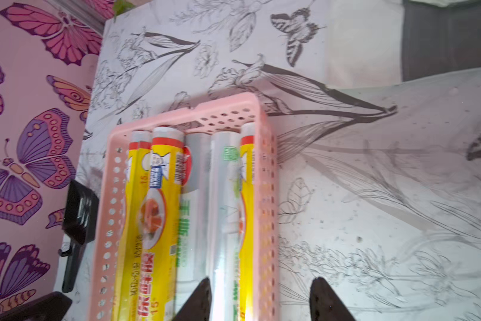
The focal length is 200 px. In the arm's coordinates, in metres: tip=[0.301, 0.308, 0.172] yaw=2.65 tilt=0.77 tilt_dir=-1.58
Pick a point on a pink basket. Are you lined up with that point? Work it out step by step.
Pink basket: pixel (220, 115)
Where the gripper would land if it went straight down: (319, 248)
Gap right in the picture ≈ -0.095 m
Gap up in the picture ≈ 0.144 m
Picture right, in the arm's axes = (cos(yaw), sin(yaw)) = (cos(2.65), sin(2.65)) = (-0.882, 0.472)
Picture up, in the arm's axes = (-sin(yaw), cos(yaw)) = (-0.472, -0.882)
Move = gap right × picture right + gap up × picture up = -0.095 × (-0.882, 0.472) + 0.144 × (-0.472, -0.882) = (0.016, -0.172) m
Target = tip + move = (0.301, 0.308) + (0.016, -0.172) = (0.317, 0.136) m
Length of the move = √(0.016² + (-0.172)²) = 0.173 m
Lined up (within 0.02 m)? 0.173 ≥ 0.02, so no
